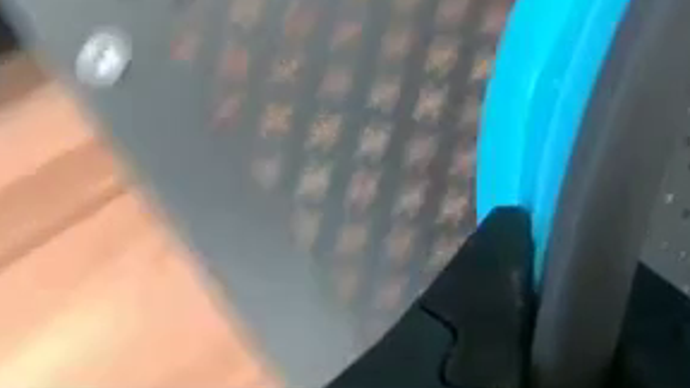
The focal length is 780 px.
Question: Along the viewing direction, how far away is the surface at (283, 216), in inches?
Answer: 6.8

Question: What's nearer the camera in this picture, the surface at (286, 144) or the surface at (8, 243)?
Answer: surface at (286, 144)

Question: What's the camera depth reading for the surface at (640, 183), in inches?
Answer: 2.6

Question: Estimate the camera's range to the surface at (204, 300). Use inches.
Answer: 12.9

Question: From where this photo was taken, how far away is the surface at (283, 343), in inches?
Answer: 7.0

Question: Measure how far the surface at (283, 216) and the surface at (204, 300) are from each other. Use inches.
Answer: 6.5

